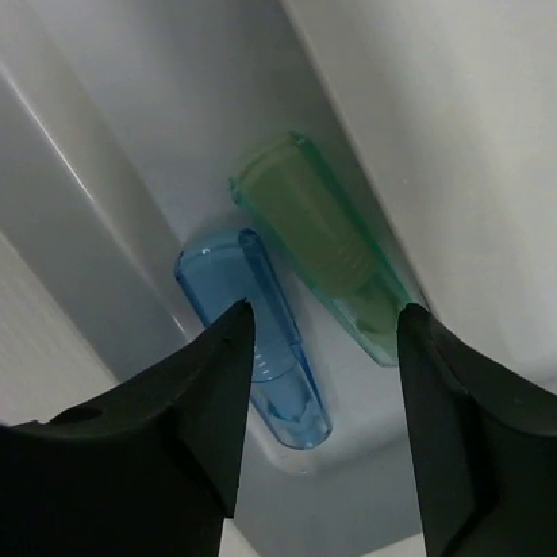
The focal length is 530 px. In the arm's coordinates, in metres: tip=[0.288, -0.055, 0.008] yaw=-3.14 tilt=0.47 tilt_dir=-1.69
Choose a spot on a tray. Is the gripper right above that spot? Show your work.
Tray: pixel (503, 112)
Where the gripper would land: (323, 295)
Offset right in the picture ≈ 0.053 m
Offset up in the picture ≈ 0.052 m
Picture right, in the arm's axes = (cos(yaw), sin(yaw)) = (cos(-3.14), sin(-3.14)) = (-1.000, -0.002)
Picture up, in the arm's axes = (-sin(yaw), cos(yaw)) = (0.002, -1.000)
Move = offset right * picture right + offset up * picture up = 0.053 * (-1.000, -0.002) + 0.052 * (0.002, -1.000) = (-0.053, -0.052) m
Target = tip + move = (0.288, -0.055) + (-0.053, -0.052) = (0.235, -0.107) m
Length of the move = sqrt((-0.053)^2 + (-0.052)^2) = 0.074 m
Lined up (within 0.02 m)? 0.074 >= 0.02, so no
